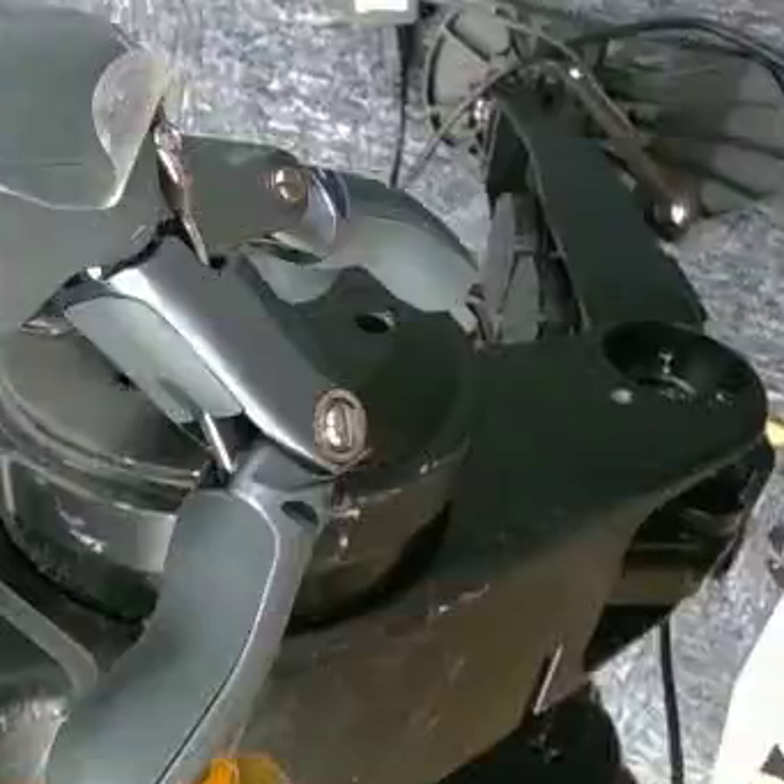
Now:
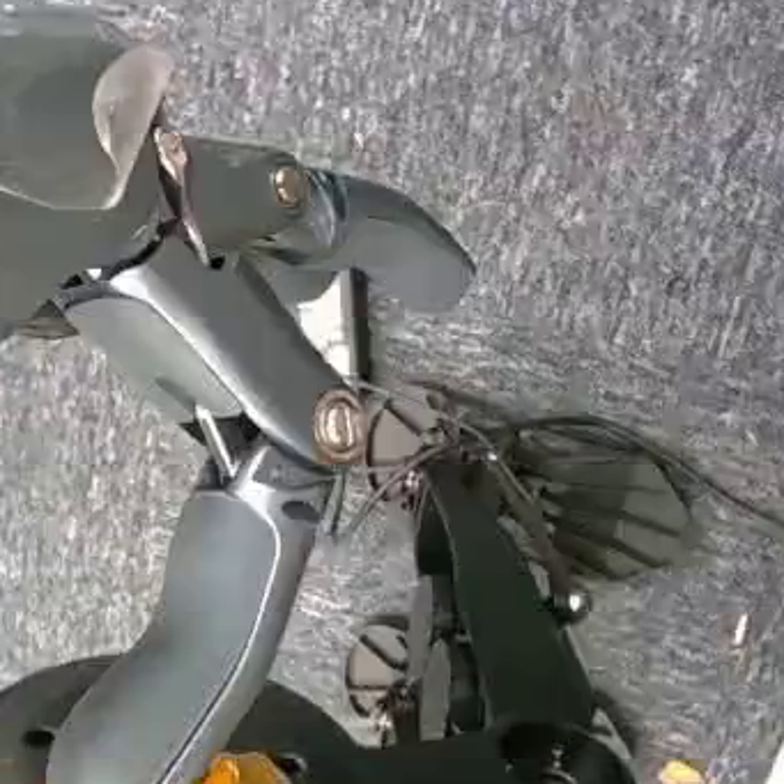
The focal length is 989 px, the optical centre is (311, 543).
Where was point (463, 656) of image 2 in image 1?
[554, 272]
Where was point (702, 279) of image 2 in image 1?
out of view
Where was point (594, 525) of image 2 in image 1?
[689, 151]
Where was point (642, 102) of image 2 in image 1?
out of view
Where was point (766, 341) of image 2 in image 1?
out of view
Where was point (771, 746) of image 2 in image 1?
out of view
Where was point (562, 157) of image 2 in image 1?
out of view
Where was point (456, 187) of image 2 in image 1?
out of view
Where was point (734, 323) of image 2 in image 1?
out of view
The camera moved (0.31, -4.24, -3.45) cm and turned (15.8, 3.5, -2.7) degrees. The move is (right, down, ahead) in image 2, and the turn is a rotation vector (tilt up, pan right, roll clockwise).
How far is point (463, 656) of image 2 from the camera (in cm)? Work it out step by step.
Match in image 1: (554, 272)
Lens distortion: small
Without the rotation = (554, 272) rotated by (-15.8, -3.5, 2.7) degrees = (489, 563)
Shift in y = 563 - 656 = -93 px
Pixels from centre = 563 - 543 = 20 px
Depth = (focal length × move down - pixels from centre × move ahead) / shift = (989 × (-4.24) - 20 × (-3.45)) / (-93) = (-4193.36 - (-69)) / (-93) = -4124.36 / (-93) = 44.3 cm
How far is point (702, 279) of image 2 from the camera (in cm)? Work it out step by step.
Match in image 1: out of view, so can't triangulate
Depth ≈ 61.6 cm
